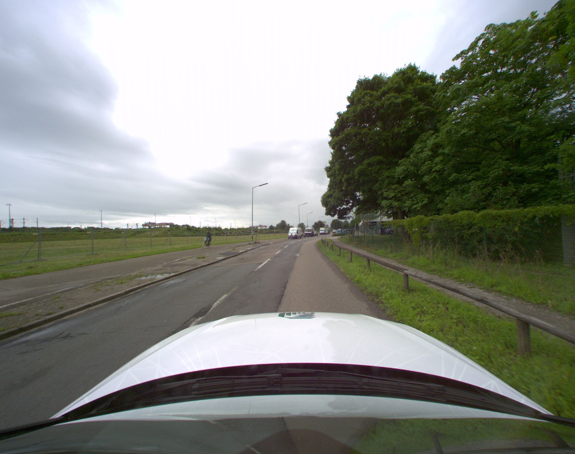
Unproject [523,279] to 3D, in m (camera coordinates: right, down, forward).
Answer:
(5.27, 1.16, 4.83)

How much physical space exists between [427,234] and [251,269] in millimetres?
7016

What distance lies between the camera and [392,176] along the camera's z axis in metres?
15.1

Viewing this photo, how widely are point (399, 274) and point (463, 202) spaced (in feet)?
19.1

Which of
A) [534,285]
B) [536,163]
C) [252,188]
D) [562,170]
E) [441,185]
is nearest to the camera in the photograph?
[534,285]

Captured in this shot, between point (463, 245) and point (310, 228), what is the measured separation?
185 feet

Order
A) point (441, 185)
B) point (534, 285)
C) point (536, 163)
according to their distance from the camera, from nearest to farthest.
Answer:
point (534, 285), point (536, 163), point (441, 185)

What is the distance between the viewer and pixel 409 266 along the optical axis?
8.31 metres

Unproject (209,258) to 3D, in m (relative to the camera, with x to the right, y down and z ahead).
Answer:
(-5.09, 2.05, 14.75)

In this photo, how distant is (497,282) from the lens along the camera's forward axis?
5.05m

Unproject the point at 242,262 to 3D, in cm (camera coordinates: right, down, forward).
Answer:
(-239, 188, 1207)

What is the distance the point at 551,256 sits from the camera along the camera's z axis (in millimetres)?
9651

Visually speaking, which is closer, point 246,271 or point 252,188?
point 246,271

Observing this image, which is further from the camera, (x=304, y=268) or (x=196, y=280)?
(x=304, y=268)

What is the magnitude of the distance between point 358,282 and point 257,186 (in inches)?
1149

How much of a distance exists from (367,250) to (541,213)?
32.7 ft

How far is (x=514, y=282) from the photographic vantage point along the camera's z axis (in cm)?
470

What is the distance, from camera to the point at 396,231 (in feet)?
36.7

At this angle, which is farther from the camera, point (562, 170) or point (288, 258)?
point (288, 258)

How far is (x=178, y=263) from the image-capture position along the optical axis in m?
12.7

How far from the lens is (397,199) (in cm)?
1369

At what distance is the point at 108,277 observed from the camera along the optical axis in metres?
8.68

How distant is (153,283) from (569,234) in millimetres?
15637
